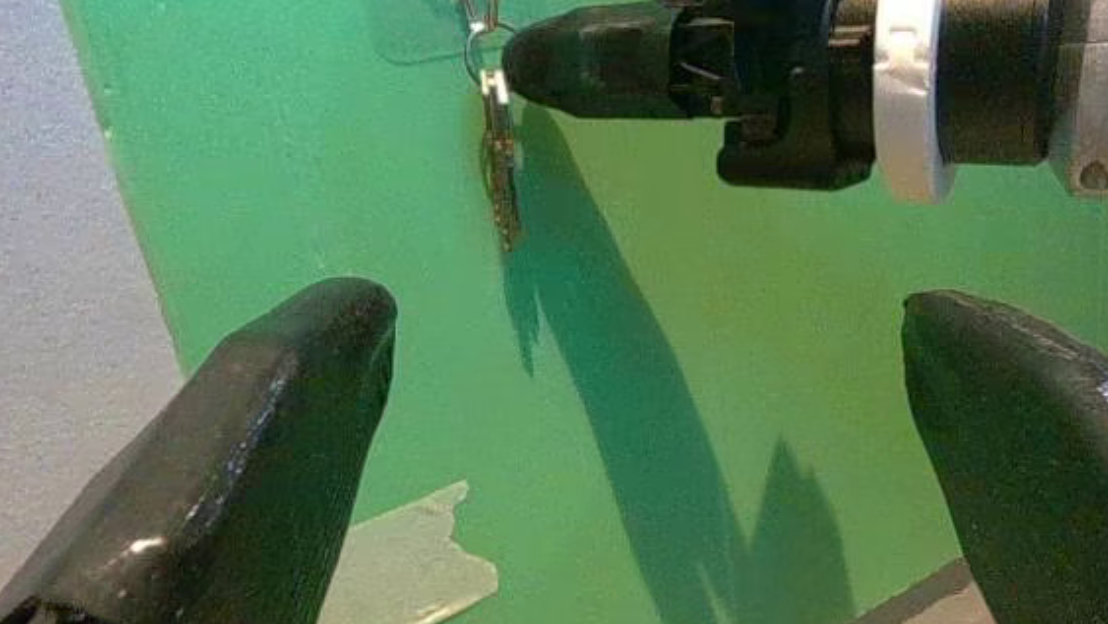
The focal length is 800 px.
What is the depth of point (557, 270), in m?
0.240
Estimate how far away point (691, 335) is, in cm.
26.9
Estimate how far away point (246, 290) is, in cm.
20.2
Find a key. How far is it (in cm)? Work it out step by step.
Position in the image: (494, 95)
Opposite edges: (491, 69), (505, 251)
Size in the image = √((505 − 491)² + (251 − 69)²) = 183 px
Real size ≈ 5.1 cm
Distance = focal length × real size / size in the image = 800 × 5.1 / 183 = 22.3 cm
